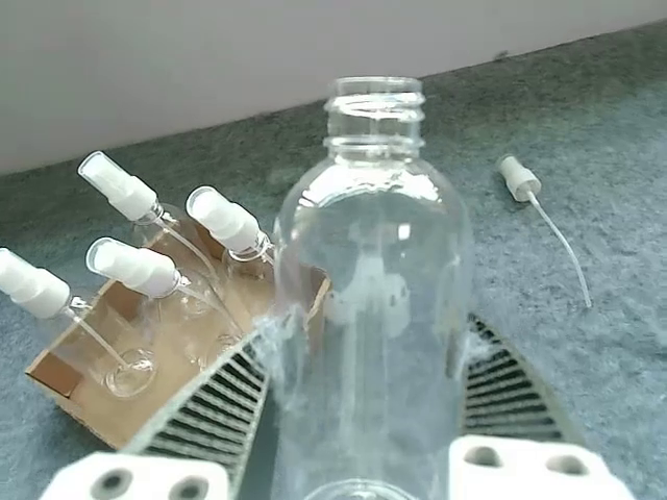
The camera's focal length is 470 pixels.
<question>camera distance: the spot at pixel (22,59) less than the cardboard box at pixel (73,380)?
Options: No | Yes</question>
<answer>No</answer>
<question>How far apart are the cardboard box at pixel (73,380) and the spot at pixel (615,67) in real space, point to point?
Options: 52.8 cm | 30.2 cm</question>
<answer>52.8 cm</answer>
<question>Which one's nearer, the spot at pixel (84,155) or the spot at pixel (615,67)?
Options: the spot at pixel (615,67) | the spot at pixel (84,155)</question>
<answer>the spot at pixel (615,67)</answer>
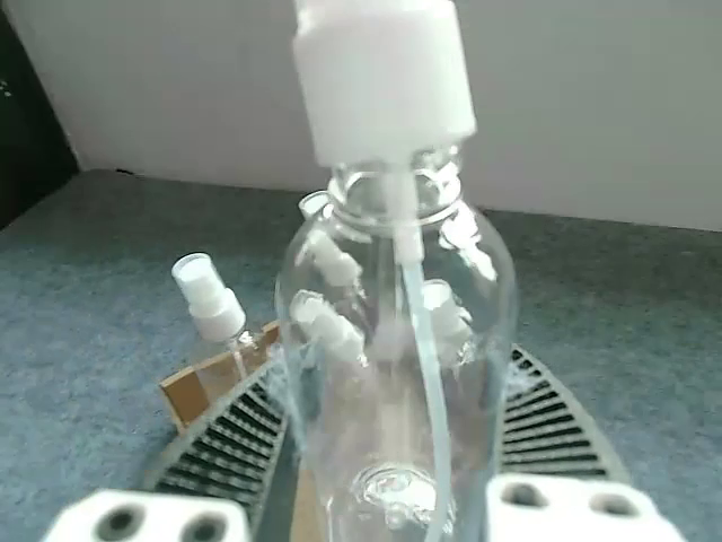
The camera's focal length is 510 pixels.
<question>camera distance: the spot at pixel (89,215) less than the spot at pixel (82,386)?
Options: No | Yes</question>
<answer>No</answer>
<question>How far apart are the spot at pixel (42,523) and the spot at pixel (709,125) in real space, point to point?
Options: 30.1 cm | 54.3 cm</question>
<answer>54.3 cm</answer>
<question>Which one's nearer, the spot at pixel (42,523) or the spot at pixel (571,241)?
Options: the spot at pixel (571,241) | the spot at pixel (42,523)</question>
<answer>the spot at pixel (42,523)</answer>
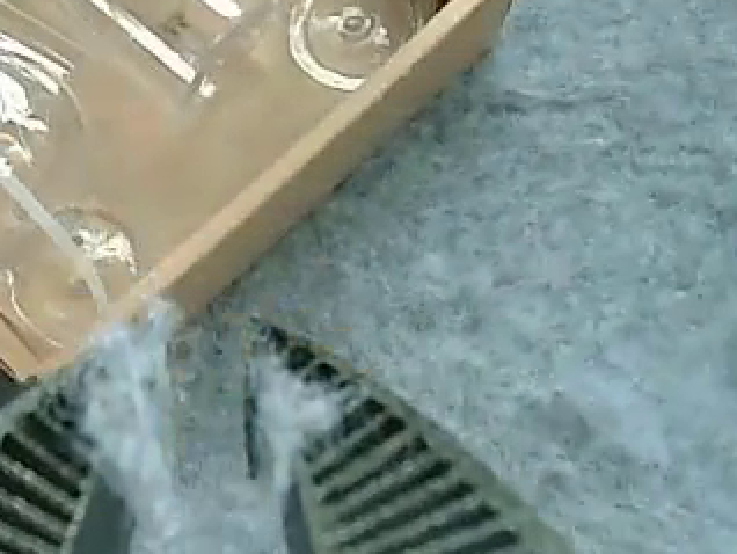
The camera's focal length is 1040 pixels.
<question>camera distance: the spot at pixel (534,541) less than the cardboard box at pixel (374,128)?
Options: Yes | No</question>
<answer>Yes</answer>
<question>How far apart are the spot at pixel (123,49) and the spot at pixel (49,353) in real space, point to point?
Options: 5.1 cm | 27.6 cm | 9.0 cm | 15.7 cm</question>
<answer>9.0 cm</answer>
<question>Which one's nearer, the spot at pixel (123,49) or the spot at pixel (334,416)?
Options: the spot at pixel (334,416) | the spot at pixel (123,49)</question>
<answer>the spot at pixel (334,416)</answer>
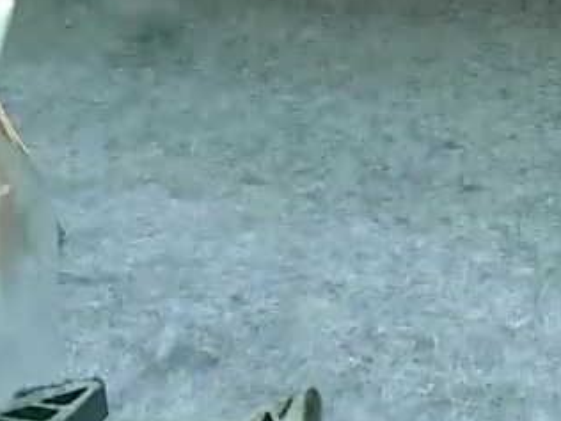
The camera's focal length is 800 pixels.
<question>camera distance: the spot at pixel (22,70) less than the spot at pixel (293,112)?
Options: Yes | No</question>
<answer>No</answer>
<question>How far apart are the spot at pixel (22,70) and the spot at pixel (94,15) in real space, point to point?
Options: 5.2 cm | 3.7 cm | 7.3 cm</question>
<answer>5.2 cm</answer>
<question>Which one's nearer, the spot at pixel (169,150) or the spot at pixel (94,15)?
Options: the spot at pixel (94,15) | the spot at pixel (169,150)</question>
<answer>the spot at pixel (169,150)</answer>
